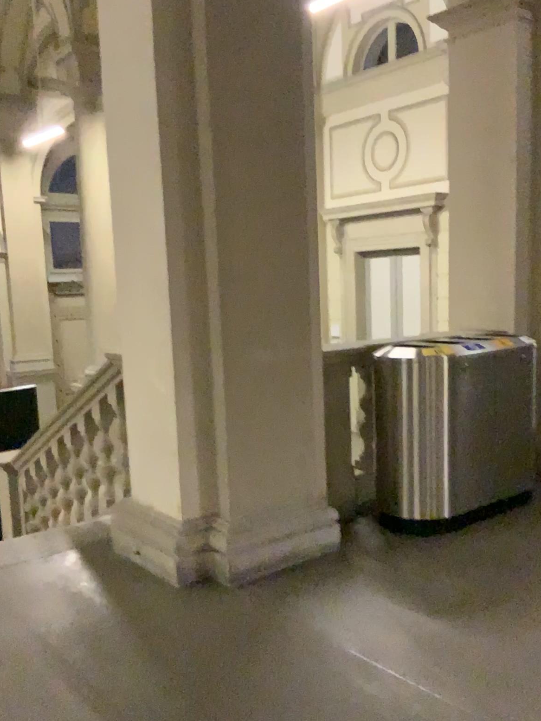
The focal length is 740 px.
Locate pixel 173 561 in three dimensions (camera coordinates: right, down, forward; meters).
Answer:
(-0.46, 0.94, 3.48)

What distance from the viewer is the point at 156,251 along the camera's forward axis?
347 cm

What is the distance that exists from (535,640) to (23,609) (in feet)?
7.08

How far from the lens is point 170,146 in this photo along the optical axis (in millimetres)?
3389

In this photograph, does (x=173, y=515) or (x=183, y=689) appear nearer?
(x=183, y=689)

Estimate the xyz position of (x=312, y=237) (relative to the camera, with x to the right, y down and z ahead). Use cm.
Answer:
(22, -63, 384)

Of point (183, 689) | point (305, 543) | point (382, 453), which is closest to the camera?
point (183, 689)

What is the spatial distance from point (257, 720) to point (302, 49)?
10.0 feet

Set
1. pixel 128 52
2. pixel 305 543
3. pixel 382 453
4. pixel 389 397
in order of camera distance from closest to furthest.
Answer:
pixel 128 52
pixel 305 543
pixel 389 397
pixel 382 453

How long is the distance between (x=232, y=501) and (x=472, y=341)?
162cm

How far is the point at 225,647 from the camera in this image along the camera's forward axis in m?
2.85

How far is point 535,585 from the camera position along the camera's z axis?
3302mm

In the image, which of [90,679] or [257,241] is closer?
[90,679]

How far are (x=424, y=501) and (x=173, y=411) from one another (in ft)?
4.71

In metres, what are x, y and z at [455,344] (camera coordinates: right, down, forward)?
(1.00, -0.08, 3.99)

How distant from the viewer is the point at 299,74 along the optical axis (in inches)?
146

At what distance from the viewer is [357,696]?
2.46m

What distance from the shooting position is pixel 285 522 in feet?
12.1

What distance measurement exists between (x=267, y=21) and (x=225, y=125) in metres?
0.57

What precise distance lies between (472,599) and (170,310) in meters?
1.87

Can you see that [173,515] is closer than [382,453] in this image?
Yes

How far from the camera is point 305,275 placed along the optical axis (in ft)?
12.4

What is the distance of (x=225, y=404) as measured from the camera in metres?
3.50
